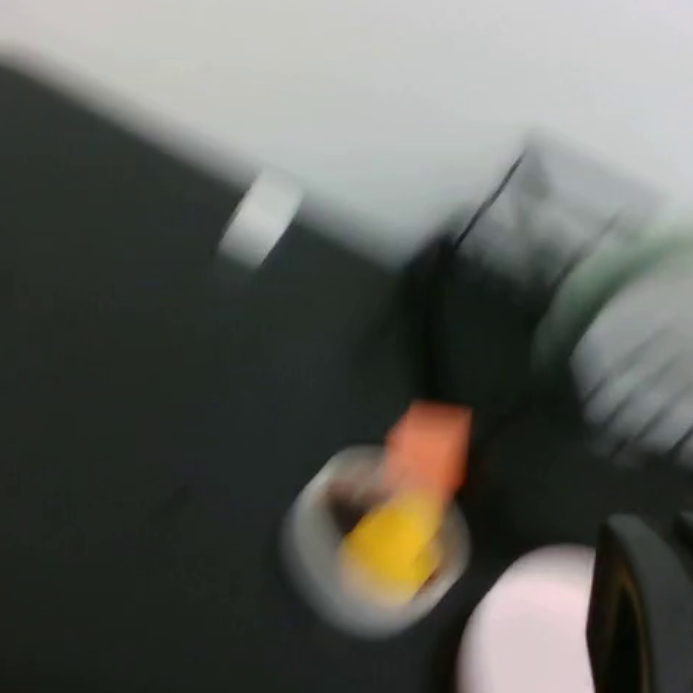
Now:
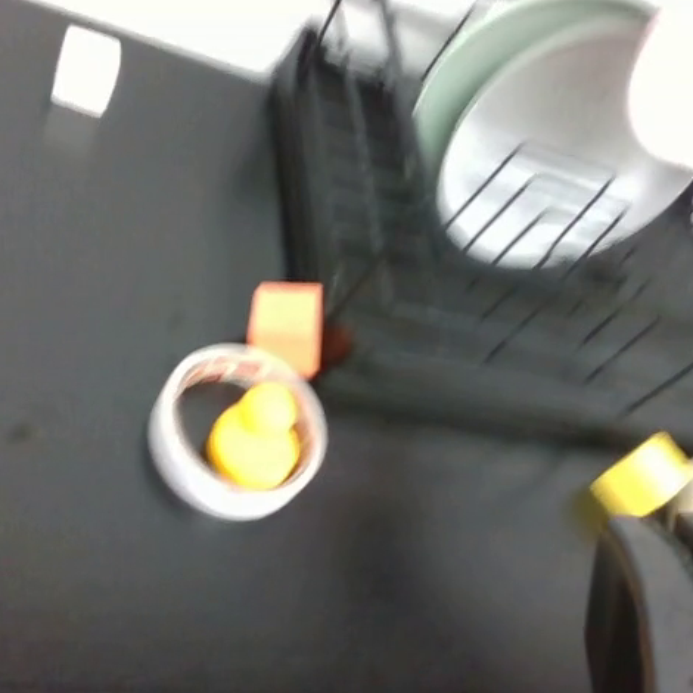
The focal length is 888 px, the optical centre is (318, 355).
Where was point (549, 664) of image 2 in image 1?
out of view
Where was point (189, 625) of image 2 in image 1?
out of view
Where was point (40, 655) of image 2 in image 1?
out of view
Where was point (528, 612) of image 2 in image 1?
out of view
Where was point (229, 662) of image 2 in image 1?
out of view
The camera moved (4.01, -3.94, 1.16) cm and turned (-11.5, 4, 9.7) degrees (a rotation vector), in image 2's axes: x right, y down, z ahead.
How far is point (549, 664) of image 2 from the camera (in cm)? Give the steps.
Same point in image 1: out of view, so can't triangulate
Depth ≈ 50.5 cm
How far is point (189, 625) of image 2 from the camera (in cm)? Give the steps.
Same point in image 1: out of view, so can't triangulate
Depth ≈ 42.3 cm
